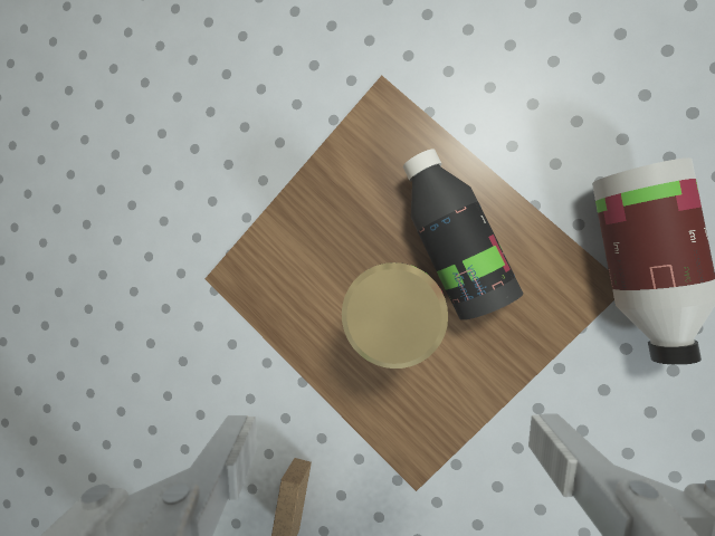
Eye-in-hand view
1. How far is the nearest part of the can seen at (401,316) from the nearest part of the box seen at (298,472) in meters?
0.148 m
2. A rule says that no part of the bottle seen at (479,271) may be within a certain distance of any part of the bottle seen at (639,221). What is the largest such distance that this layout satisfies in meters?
0.069 m
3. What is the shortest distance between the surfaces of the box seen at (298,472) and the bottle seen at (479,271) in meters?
0.199 m
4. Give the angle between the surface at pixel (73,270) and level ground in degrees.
0 deg
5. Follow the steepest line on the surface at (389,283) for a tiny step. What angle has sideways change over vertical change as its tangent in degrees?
90 deg
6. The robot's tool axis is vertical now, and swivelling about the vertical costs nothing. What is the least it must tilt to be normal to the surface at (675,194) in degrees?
4 deg
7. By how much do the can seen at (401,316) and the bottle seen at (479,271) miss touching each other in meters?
0.007 m
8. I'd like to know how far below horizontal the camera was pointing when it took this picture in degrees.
82 deg
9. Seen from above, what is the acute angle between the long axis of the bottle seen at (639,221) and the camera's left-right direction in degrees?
80 deg
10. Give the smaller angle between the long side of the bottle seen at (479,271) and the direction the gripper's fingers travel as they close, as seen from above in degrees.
65 deg
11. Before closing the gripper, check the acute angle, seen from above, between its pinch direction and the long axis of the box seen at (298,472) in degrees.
80 deg
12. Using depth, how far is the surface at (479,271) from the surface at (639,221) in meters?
0.116 m
